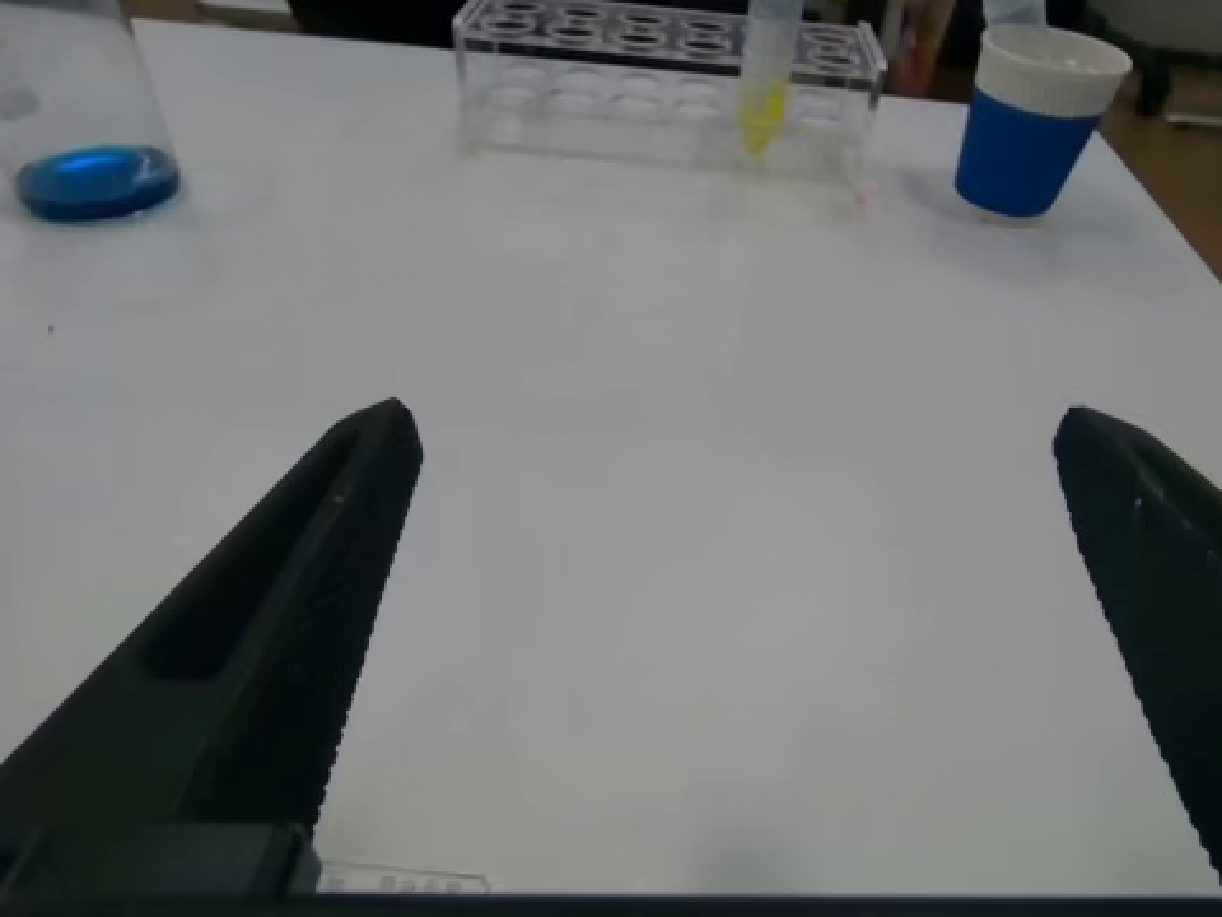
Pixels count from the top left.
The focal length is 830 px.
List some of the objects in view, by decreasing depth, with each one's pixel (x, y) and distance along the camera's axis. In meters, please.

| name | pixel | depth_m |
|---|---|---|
| clear plastic tube rack | [566, 77] | 0.569 |
| plastic test tube | [770, 49] | 0.455 |
| blue paper cup | [1039, 92] | 0.424 |

